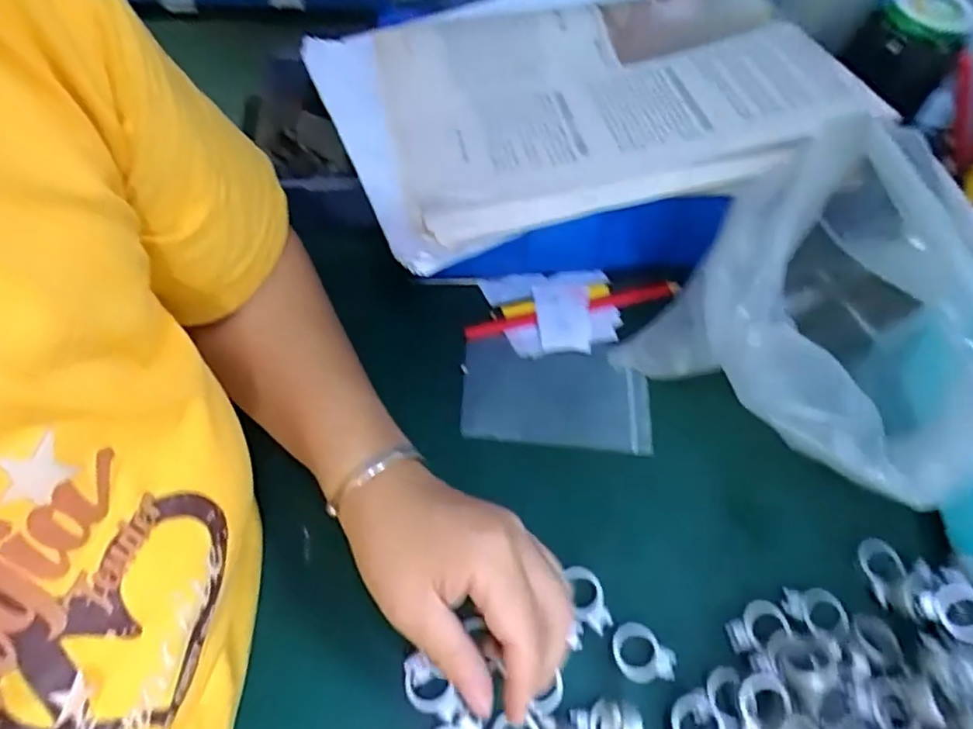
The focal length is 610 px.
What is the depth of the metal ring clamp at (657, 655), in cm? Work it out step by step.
Edge pixels: (612, 653), (674, 654)
Real size ≈ 3.4 cm
Size in pixels = √((674 - 612)² + (654 - 653)²) = 62 px
Depth = focal length × real size / size in pixels = 610 × 3.4 / 62 = 33.5 cm
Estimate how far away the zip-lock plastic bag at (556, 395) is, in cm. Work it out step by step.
Edge pixels: (463, 384), (649, 403)
Real size ≈ 12.9 cm
Size in pixels = √((649 - 463)² + (403 - 384)²) = 187 px
Depth = focal length × real size / size in pixels = 610 × 12.9 / 187 = 42.1 cm
